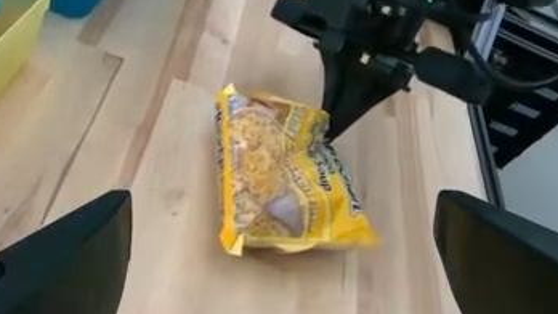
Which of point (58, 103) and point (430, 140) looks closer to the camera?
point (58, 103)

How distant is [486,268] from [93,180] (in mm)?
305

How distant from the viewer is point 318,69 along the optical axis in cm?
53.2

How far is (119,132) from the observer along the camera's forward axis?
38.3 centimetres

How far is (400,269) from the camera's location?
0.418 m

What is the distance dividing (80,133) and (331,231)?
192 millimetres

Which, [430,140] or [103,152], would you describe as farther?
[430,140]

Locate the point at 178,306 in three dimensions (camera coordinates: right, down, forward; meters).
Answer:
(-0.063, 0.093, 0.326)

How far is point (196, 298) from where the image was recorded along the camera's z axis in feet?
1.094

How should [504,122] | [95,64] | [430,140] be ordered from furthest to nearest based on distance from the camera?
[504,122] → [430,140] → [95,64]

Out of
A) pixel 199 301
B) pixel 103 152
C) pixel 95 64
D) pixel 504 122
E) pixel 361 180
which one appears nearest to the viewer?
pixel 199 301

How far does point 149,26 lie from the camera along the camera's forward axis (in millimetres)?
466

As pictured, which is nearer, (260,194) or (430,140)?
(260,194)

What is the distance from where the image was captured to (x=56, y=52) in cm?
40.2

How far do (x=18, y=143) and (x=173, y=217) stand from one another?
0.387ft

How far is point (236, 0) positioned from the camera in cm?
54.6

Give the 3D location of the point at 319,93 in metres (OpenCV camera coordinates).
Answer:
(0.039, -0.062, 0.509)

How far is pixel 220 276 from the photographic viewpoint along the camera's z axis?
1.150 ft

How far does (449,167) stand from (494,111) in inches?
12.50

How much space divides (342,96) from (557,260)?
35.5cm

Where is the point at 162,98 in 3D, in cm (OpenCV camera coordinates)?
(-9.6, -4.8, 42.1)

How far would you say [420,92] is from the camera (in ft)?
1.917

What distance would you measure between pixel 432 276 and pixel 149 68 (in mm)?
287
